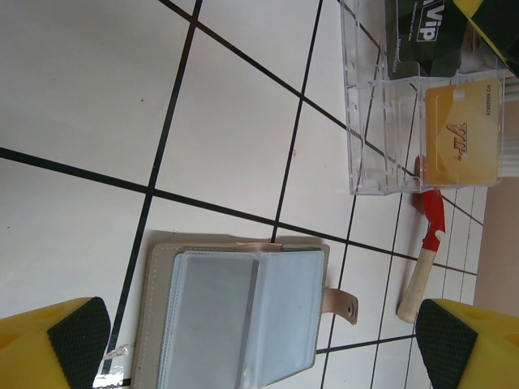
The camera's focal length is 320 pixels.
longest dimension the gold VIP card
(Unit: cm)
8.6

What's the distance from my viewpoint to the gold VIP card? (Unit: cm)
27.5

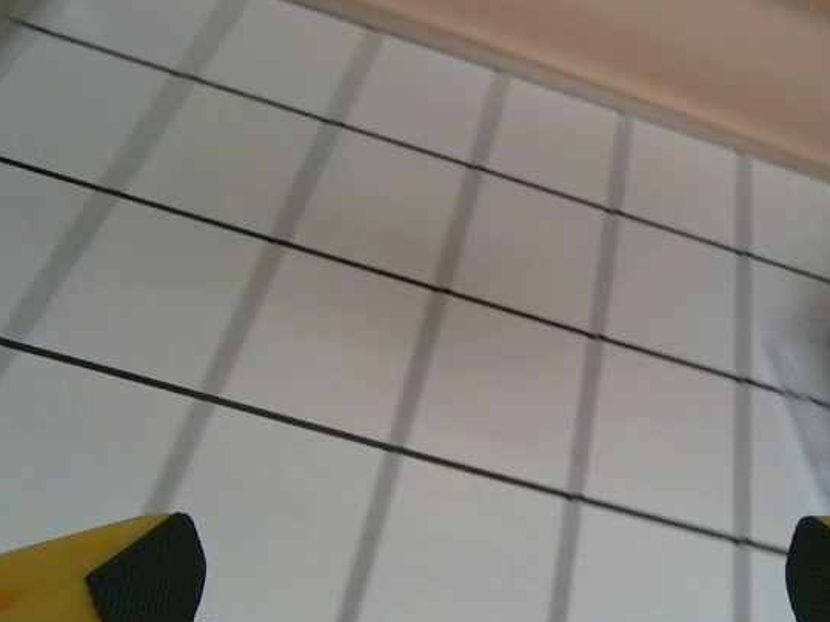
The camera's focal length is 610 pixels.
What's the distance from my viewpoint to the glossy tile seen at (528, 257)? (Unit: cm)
39.0

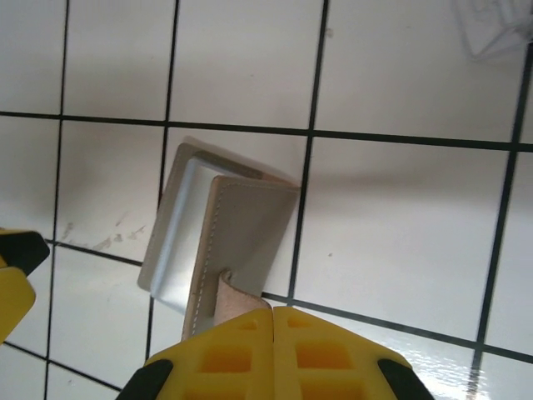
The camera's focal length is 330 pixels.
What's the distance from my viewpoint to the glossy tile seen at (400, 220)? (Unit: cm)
17.4

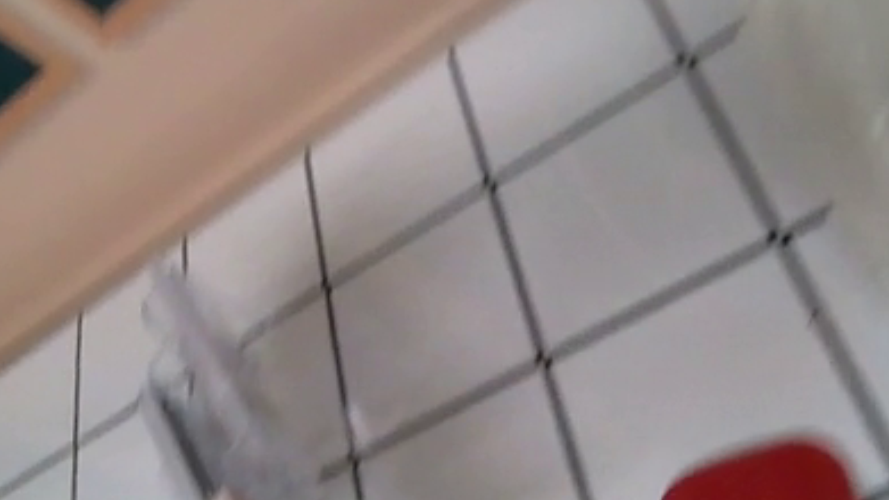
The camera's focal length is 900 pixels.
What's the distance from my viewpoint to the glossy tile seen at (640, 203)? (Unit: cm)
36.4

